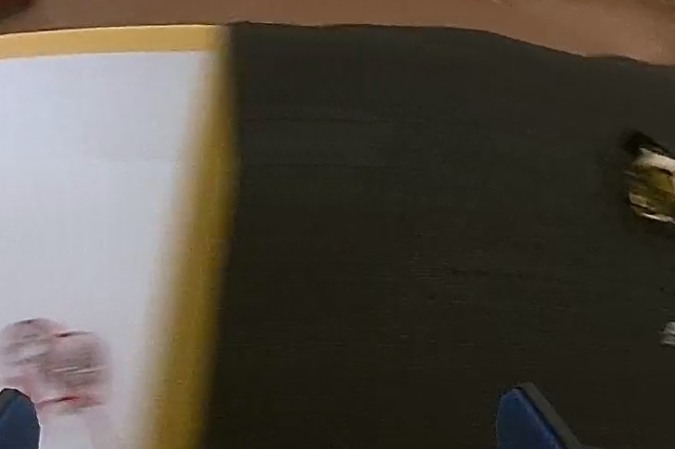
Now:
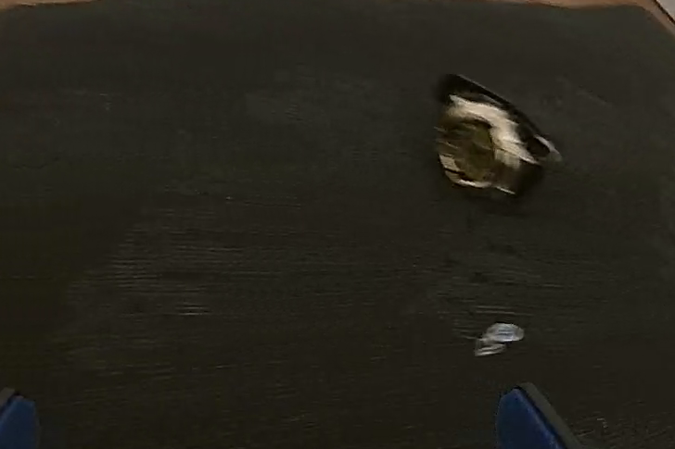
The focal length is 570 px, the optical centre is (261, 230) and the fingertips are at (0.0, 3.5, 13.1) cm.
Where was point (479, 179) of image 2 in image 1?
[661, 214]
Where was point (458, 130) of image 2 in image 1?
[646, 175]
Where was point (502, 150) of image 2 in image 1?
out of view
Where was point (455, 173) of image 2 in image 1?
[641, 208]
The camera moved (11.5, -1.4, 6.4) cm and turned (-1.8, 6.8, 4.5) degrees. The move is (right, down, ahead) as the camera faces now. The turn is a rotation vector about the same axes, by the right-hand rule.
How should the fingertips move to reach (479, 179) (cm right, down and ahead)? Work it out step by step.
Same point in image 1: (661, 214)
Lens distortion: too large to triangulate
Estimated depth ~ 28.1 cm
Right of the camera ~ 11.4 cm
Down from the camera ~ -2.7 cm
From the fingertips = (right, down, depth) - fingertips = (11.4, -2.7, 28.1) - (0.0, 3.5, 13.1) = (11.4, -6.2, 15.0) cm
Would closing now pinch that exact spot? no
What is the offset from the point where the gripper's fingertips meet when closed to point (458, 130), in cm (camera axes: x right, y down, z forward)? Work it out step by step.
Same point in image 1: (646, 175)
Lens distortion: too large to triangulate
Estimated depth ~ 28.4 cm
Right of the camera ~ 10.4 cm
Down from the camera ~ -5.3 cm
From the fingertips = (right, down, depth) - fingertips = (10.4, -5.3, 28.4) - (0.0, 3.5, 13.1) = (10.4, -8.8, 15.3) cm
Would closing now pinch that exact spot? no
